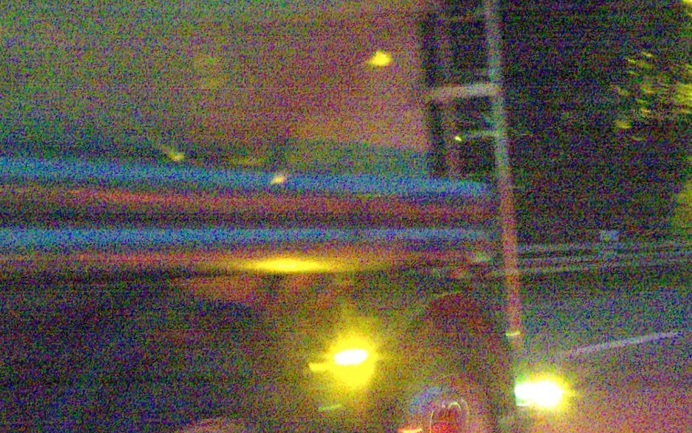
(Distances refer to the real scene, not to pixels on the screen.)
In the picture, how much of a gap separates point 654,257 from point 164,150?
1964 centimetres

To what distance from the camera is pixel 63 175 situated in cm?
247

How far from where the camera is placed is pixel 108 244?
2.49 metres

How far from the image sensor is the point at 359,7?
11.0ft

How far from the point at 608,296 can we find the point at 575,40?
17.4ft

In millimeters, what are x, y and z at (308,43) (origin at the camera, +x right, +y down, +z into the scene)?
(-154, -651, 3229)

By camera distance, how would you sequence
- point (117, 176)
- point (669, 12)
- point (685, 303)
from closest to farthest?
1. point (117, 176)
2. point (685, 303)
3. point (669, 12)

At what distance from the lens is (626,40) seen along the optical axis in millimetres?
17968

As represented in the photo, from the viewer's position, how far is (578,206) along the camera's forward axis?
2296 cm

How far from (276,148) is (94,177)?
0.93 metres

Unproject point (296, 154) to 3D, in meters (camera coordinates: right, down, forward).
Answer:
(-0.22, -0.26, 3.58)

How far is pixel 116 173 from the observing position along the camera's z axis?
8.43ft

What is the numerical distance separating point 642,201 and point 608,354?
1612 centimetres

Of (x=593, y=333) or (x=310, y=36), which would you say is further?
(x=593, y=333)

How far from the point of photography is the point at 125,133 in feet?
8.92

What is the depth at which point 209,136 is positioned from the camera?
10.2ft

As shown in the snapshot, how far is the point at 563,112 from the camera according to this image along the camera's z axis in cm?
2264

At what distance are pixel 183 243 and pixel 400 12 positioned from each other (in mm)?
1451

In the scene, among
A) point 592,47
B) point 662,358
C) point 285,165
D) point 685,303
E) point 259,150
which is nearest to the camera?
point 259,150

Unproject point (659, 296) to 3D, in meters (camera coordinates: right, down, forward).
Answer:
(6.23, 1.53, 17.27)

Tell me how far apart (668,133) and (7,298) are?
2483 centimetres

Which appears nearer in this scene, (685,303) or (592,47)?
(685,303)

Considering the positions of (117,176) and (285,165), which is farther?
(285,165)
